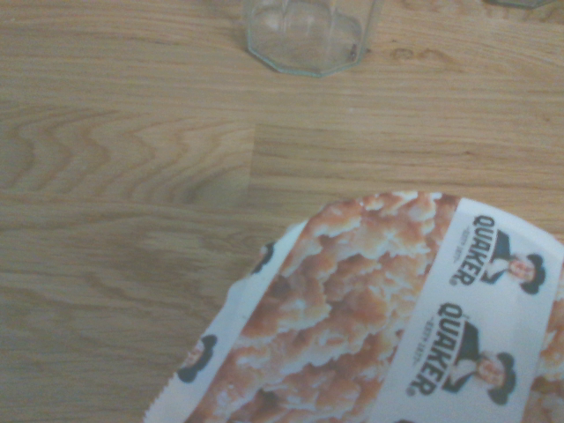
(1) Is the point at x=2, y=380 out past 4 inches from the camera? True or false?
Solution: True.
